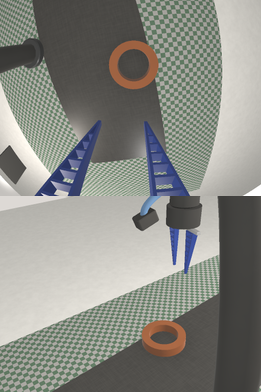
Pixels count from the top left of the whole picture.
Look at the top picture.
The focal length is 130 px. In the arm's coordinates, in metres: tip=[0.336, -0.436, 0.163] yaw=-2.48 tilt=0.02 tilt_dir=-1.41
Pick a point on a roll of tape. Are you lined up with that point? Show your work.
Roll of tape: pixel (140, 80)
Where the gripper would land: (128, 76)
Gap right in the image: about 0.031 m
Gap up in the image: about -0.005 m
Image right, in the arm's axes = (cos(yaw), sin(yaw)) = (cos(-2.48), sin(-2.48)) = (-0.789, -0.614)
Image up, in the arm's axes = (-sin(yaw), cos(yaw)) = (0.614, -0.789)
Move = gap right * image right + gap up * image up = 0.031 * (-0.789, -0.614) + (-0.005) * (0.614, -0.789) = (-0.028, -0.015) m
Target = tip + move = (0.336, -0.436) + (-0.028, -0.015) = (0.308, -0.451) m
Distance to move = sqrt((-0.028)^2 + (-0.015)^2) = 0.032 m
Lined up (within 0.02 m)? 0.032 >= 0.02, so no
